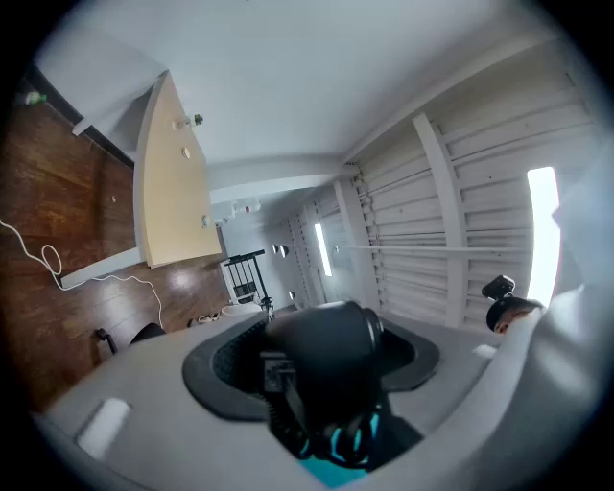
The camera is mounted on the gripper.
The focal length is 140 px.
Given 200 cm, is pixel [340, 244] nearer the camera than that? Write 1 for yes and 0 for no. 0
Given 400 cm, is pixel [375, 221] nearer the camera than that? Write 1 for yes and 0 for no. 1
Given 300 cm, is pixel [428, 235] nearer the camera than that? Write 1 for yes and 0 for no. 1
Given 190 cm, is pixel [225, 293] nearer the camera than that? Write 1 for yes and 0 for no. 0
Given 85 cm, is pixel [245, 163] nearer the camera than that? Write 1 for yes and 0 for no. 0
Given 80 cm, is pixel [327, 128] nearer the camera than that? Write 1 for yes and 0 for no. 0
